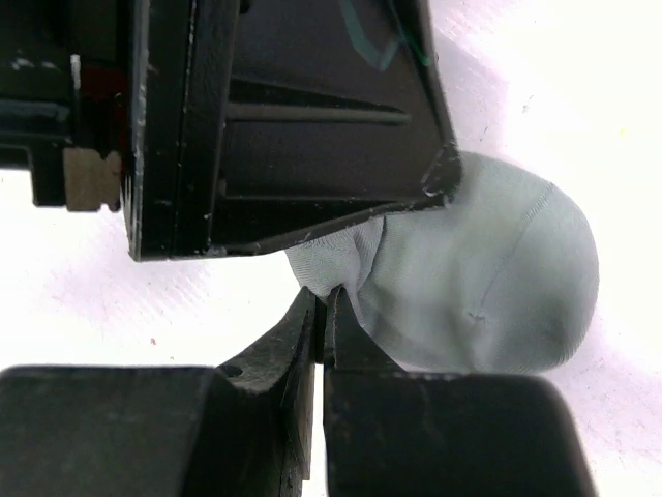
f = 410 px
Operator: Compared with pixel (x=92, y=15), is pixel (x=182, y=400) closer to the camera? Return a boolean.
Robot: True
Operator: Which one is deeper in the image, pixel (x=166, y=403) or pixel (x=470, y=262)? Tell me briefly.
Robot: Between pixel (x=470, y=262) and pixel (x=166, y=403), the one lying at greater depth is pixel (x=470, y=262).
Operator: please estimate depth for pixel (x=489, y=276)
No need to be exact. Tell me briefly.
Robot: The estimated depth of pixel (x=489, y=276) from the camera is 131mm.
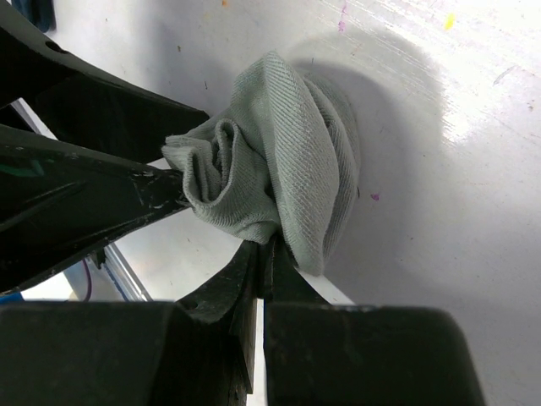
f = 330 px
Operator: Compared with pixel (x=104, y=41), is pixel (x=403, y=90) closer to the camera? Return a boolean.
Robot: True
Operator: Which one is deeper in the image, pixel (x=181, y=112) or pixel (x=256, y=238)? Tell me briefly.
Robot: Between pixel (x=256, y=238) and pixel (x=181, y=112), the one lying at greater depth is pixel (x=181, y=112).
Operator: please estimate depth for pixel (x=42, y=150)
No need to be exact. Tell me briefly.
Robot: The estimated depth of pixel (x=42, y=150) from the camera is 102mm.
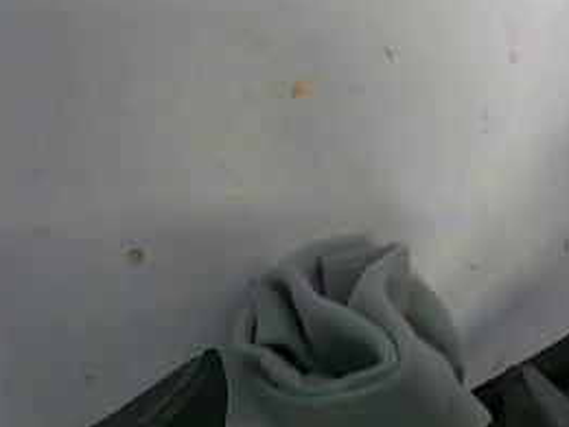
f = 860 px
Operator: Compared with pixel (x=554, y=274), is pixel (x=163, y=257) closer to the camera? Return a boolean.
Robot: True
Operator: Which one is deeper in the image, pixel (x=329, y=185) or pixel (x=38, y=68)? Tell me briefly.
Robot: Between pixel (x=38, y=68) and pixel (x=329, y=185), the one lying at greater depth is pixel (x=329, y=185).
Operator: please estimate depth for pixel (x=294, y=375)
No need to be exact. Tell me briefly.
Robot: The estimated depth of pixel (x=294, y=375) from the camera is 158mm.
